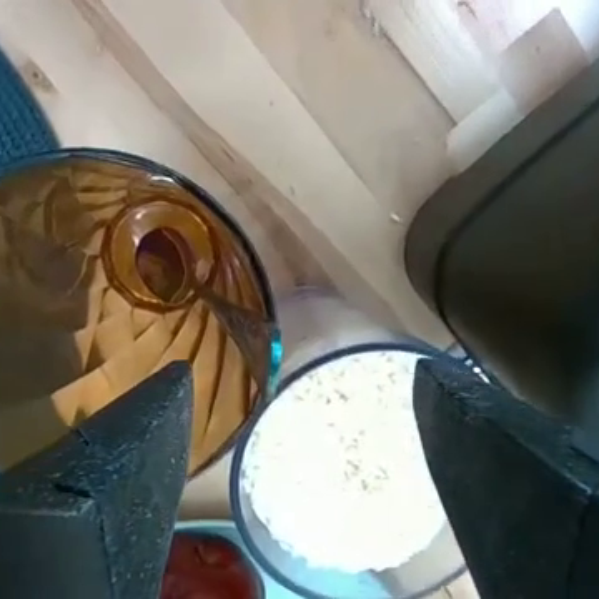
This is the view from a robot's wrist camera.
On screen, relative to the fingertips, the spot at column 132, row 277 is higher.
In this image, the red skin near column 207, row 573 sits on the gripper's left.
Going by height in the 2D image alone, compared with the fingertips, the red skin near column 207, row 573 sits lower.
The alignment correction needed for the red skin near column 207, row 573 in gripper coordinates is 4.0 cm to the left and 17.6 cm down.
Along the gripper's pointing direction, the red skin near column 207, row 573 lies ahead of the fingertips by 11.6 cm.
